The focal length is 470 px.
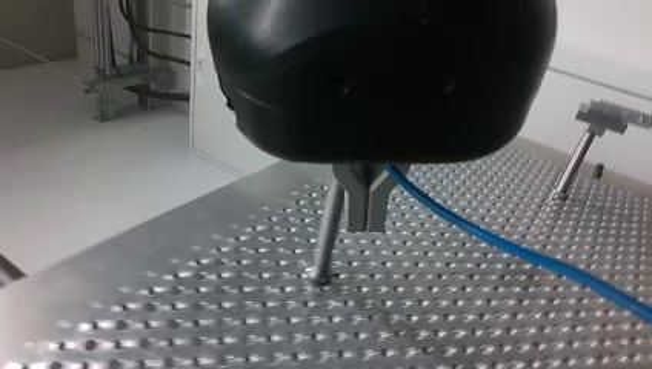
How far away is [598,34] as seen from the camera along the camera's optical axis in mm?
1170

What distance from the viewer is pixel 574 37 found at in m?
1.199

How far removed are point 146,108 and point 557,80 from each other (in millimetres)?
1695

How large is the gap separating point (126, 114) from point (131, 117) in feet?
0.127

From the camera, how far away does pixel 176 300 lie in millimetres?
297

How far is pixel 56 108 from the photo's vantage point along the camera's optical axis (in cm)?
194.0

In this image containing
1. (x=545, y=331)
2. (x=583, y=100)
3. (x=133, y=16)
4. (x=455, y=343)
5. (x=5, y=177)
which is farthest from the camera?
(x=133, y=16)

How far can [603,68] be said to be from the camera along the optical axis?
42.52 inches

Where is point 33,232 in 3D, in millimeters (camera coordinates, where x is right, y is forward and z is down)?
(-827, 1299, 94)

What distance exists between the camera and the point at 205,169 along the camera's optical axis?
5.708 ft

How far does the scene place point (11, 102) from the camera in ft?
6.305

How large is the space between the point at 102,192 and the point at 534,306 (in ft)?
4.775

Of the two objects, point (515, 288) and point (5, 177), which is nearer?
point (515, 288)

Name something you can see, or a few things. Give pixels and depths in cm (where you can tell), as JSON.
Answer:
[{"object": "blue cable", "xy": [498, 243]}, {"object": "headed post", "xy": [574, 165], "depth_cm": 51.8}, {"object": "upright post", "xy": [329, 231], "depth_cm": 31.5}, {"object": "perforated table", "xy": [191, 306], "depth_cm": 29.5}]

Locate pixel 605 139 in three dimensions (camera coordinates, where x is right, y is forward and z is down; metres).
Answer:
(0.598, 1.024, -0.131)

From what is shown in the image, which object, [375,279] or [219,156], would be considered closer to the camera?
[375,279]

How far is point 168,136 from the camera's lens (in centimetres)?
191.4

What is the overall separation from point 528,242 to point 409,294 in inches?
6.35
